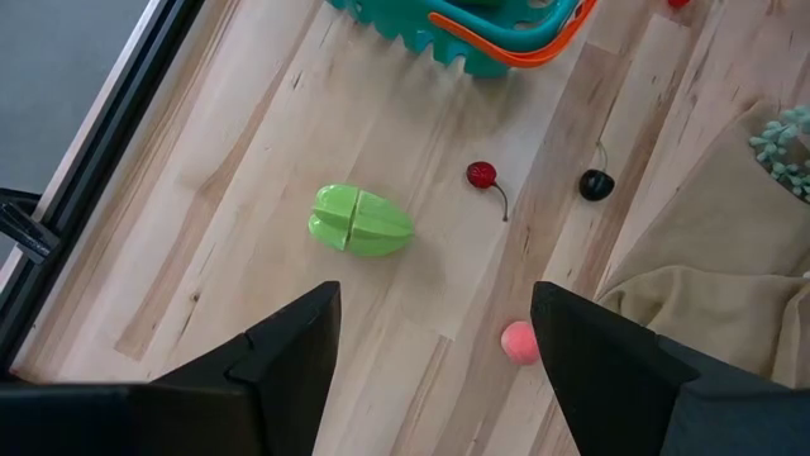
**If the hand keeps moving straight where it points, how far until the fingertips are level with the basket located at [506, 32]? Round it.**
20 cm.

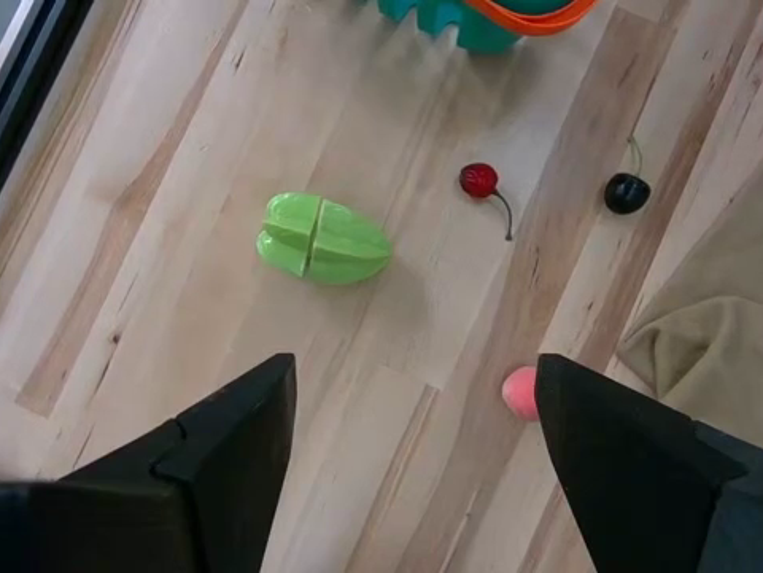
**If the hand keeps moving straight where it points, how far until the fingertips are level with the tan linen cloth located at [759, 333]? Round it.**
19 cm.

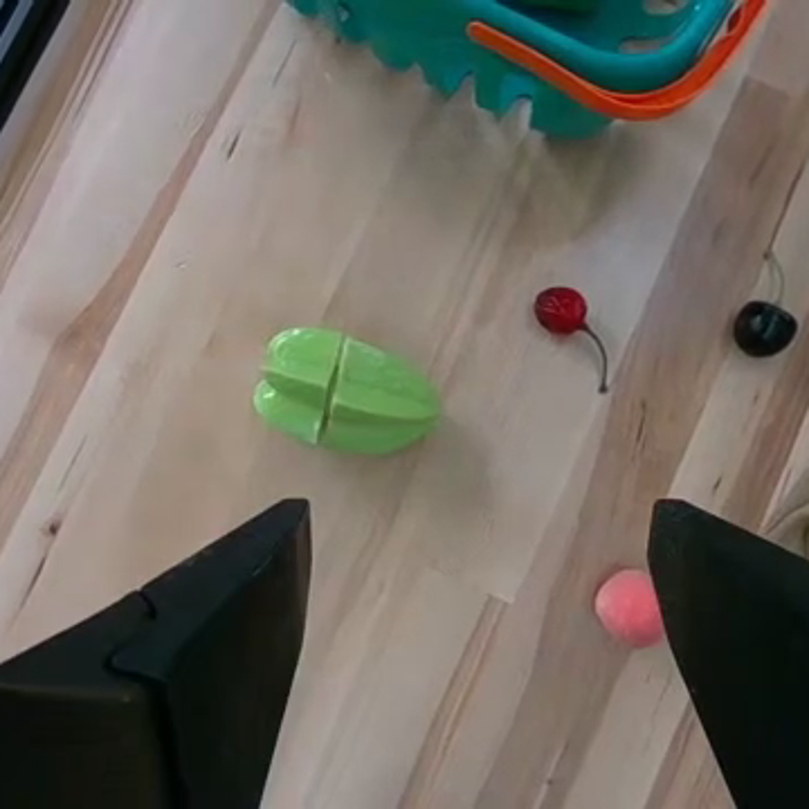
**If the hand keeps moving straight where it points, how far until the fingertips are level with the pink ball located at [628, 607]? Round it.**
16 cm.

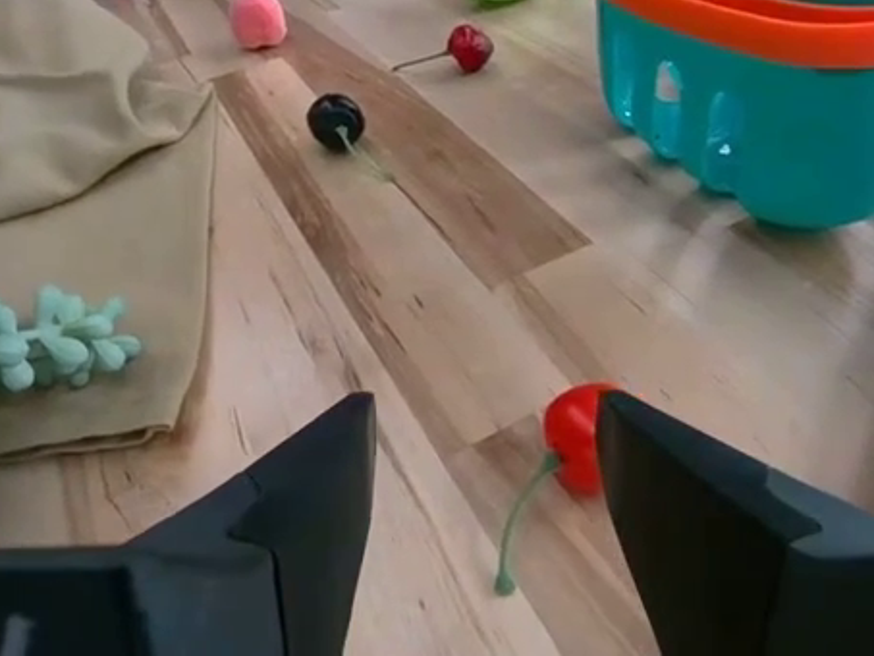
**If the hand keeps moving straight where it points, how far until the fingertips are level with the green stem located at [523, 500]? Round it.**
3 cm.

